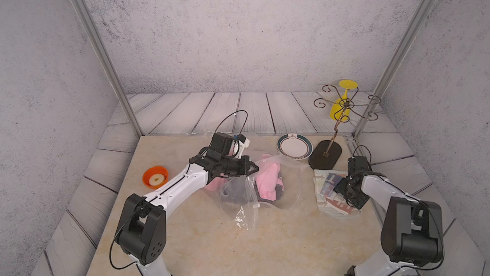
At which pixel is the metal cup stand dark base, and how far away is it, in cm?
(329, 152), 111.1 cm
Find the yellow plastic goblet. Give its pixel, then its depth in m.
(340, 109), 0.891 m
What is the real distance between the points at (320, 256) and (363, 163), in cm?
36.8
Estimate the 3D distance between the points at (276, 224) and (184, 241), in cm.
36.5
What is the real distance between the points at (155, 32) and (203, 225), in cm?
77.6
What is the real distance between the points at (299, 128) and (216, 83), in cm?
51.7
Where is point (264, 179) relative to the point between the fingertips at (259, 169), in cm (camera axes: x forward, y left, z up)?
5.7, -2.4, -4.1
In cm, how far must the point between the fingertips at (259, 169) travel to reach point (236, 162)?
12.0
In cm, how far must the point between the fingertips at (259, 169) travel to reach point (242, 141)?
12.7
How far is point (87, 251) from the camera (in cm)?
83.2
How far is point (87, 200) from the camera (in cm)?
82.6
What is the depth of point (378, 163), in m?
1.107
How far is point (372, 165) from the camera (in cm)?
115.1
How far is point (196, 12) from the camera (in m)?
0.828
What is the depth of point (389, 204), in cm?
50.6
